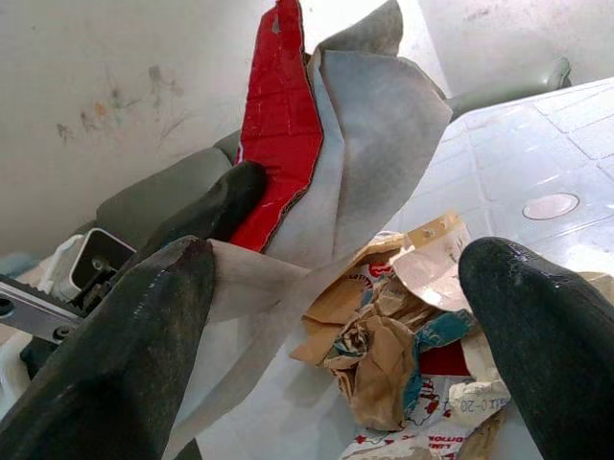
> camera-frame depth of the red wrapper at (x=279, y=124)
143 millimetres
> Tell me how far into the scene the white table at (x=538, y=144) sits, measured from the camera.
518 millimetres
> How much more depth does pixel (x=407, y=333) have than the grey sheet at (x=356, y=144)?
112 millimetres
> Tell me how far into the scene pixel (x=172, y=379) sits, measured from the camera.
71 millimetres
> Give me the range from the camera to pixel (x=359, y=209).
131 millimetres
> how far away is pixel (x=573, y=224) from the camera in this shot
331 millimetres
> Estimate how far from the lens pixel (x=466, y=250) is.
101 millimetres
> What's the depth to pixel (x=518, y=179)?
455 millimetres
